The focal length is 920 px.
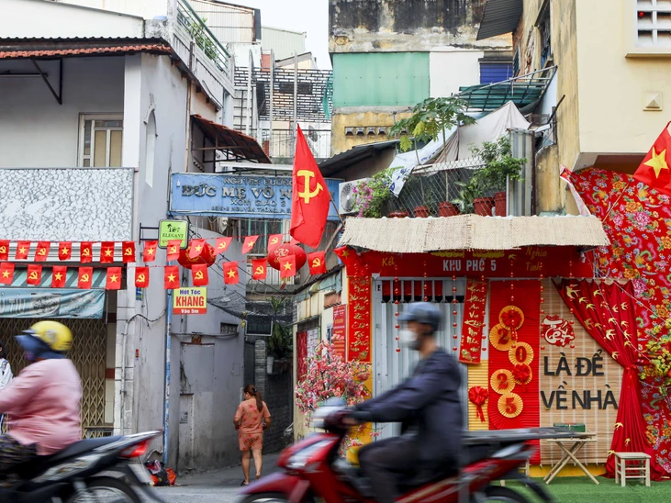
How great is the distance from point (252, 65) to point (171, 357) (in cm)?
1506

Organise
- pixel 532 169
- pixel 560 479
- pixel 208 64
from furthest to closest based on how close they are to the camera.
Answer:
pixel 208 64, pixel 532 169, pixel 560 479

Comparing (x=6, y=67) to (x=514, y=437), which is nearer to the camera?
(x=514, y=437)

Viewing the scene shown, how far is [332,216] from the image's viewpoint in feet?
53.8

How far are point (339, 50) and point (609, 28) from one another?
1060cm

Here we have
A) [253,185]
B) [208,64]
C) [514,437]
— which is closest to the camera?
[514,437]

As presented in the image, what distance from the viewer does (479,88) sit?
14.0 m

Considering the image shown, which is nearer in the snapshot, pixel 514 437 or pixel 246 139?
pixel 514 437

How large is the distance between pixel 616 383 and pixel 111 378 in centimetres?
789

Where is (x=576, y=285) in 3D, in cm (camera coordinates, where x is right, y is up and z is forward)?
(299, -43, 1127)

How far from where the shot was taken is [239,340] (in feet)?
67.2

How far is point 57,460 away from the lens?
5560 mm

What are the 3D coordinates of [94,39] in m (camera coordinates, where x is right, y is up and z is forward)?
(-3.76, 3.31, 14.41)

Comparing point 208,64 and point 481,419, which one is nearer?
point 481,419

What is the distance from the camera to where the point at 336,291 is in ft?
43.9

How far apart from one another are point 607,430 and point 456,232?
10.2 ft

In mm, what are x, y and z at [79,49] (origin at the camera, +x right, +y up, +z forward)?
(-3969, 3138, 14362)

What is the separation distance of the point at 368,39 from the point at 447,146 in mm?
7865

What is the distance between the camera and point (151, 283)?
15.1m

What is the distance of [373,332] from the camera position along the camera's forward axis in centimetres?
1149

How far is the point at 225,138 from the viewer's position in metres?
19.4

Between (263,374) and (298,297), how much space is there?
5181 mm

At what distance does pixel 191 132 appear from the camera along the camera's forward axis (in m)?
18.0
